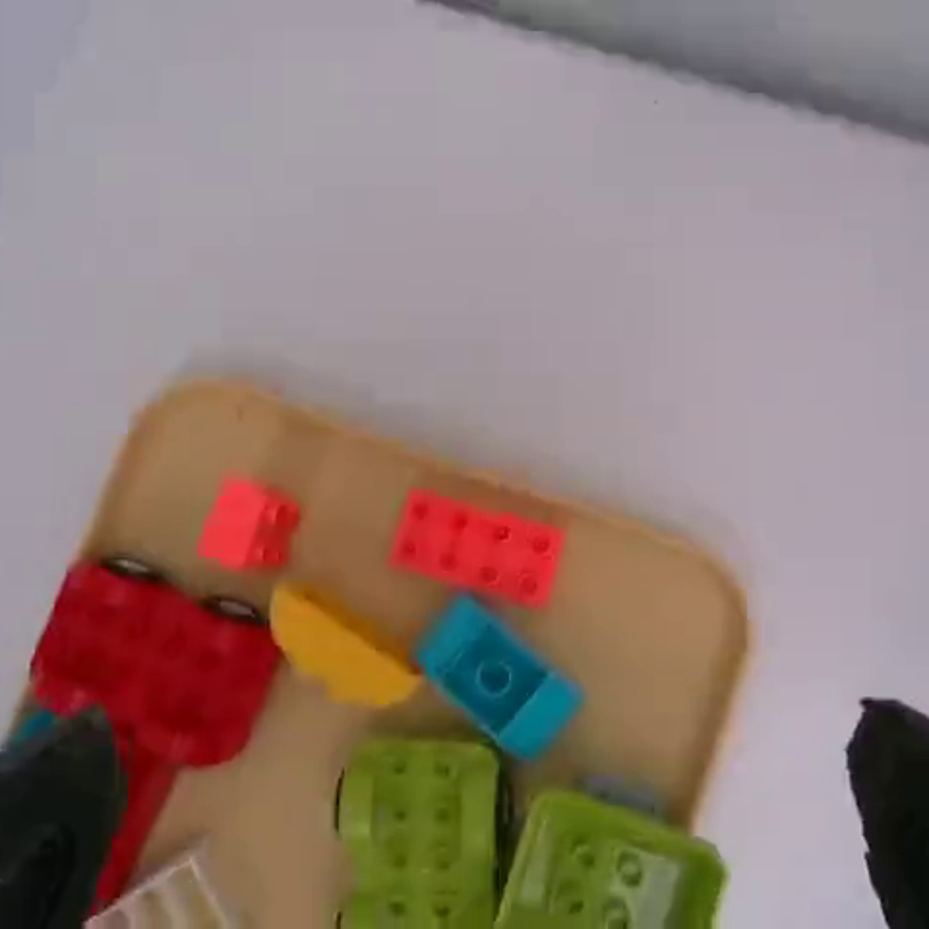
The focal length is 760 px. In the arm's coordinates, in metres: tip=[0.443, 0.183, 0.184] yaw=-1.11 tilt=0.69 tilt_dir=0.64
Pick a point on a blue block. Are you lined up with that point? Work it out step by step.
Blue block: at (500, 678)
Where the gripper would land, going straight down: (562, 678)
Offset right in the picture: about -0.023 m
Offset up in the picture: about 0.000 m
Picture right, in the arm's axes = (cos(yaw), sin(yaw)) = (cos(-1.11), sin(-1.11)) = (0.445, -0.896)
Picture up, in the arm's axes = (-sin(yaw), cos(yaw)) = (0.896, 0.445)
Move = offset right * picture right + offset up * picture up = -0.023 * (0.445, -0.896) + 0.000 * (0.896, 0.445) = (-0.010, 0.021) m
New position = tip + move = (0.443, 0.183) + (-0.010, 0.021) = (0.433, 0.204) m
Length of the move = sqrt((-0.010)^2 + 0.021^2) = 0.023 m
Lined up (within 0.02 m)? 0.023 >= 0.02, so no
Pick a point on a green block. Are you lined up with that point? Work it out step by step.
Green block: at (612, 871)
Where the gripper would land, going straight down: (562, 678)
Offset right in the picture: about 0.016 m
Offset up in the picture: about -0.063 m
Picture right, in the arm's axes = (cos(yaw), sin(yaw)) = (cos(-1.11), sin(-1.11)) = (0.445, -0.896)
Picture up, in the arm's axes = (-sin(yaw), cos(yaw)) = (0.896, 0.445)
Move = offset right * picture right + offset up * picture up = 0.016 * (0.445, -0.896) + (-0.063) * (0.896, 0.445) = (-0.049, -0.042) m
New position = tip + move = (0.443, 0.183) + (-0.049, -0.042) = (0.394, 0.141) m
Length of the move = sqrt((-0.049)^2 + (-0.042)^2) = 0.065 m
Lined up (within 0.02 m)? 0.065 >= 0.02, so no
